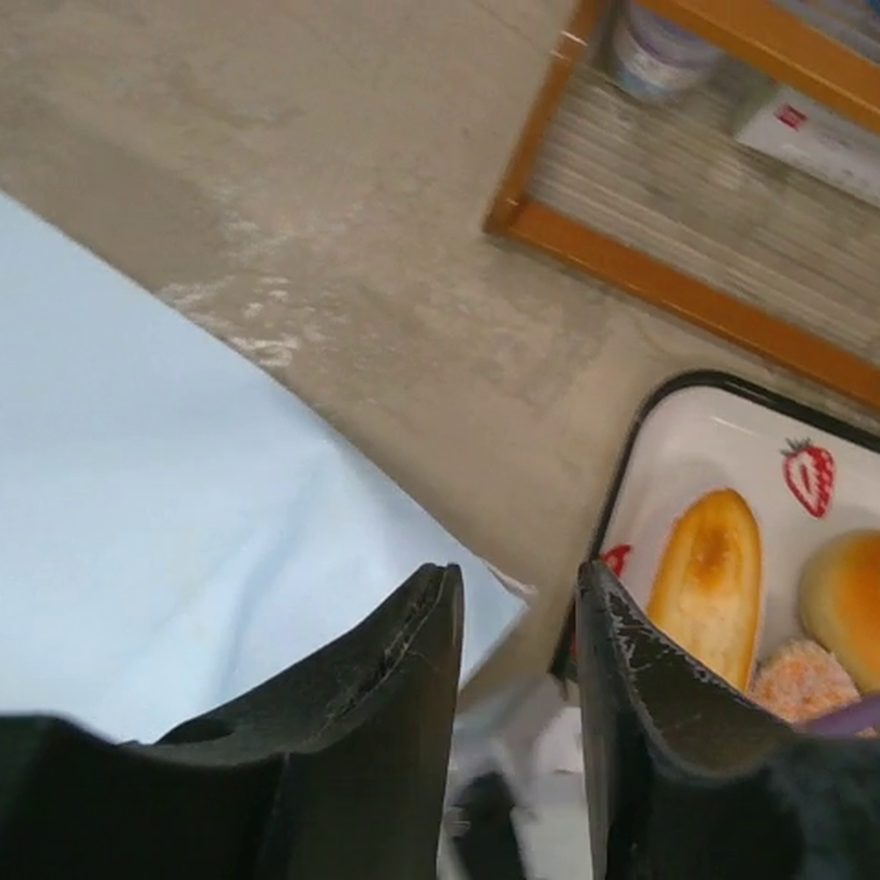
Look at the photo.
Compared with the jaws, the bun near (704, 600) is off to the right.
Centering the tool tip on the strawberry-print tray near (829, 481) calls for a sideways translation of 155 millimetres to the right.
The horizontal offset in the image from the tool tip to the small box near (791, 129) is 124 millimetres to the right.
